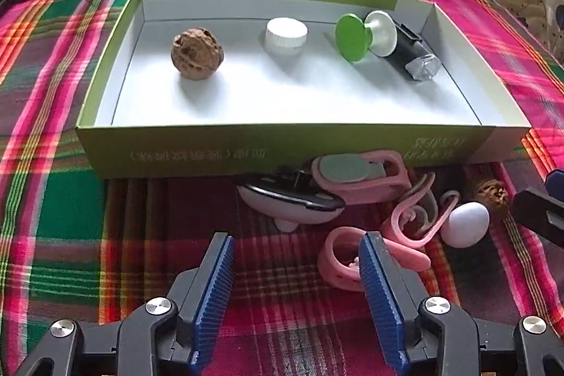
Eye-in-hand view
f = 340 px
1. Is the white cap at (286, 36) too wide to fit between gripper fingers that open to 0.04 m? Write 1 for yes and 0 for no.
0
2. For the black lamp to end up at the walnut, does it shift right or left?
left
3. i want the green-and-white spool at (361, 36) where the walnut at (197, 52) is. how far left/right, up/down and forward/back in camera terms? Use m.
left 0.098, down 0.022, back 0.036
